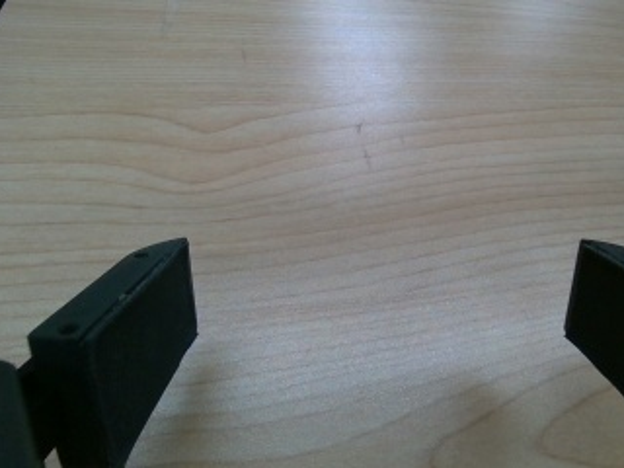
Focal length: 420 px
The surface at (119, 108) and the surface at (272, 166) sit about 6.4 centimeters from each other.
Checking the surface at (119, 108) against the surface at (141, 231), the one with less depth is the surface at (141, 231).
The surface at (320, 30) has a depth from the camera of 20.4 centimeters.
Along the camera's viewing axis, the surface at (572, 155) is 16.2 centimeters out.
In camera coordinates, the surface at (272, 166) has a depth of 15.1 centimeters.
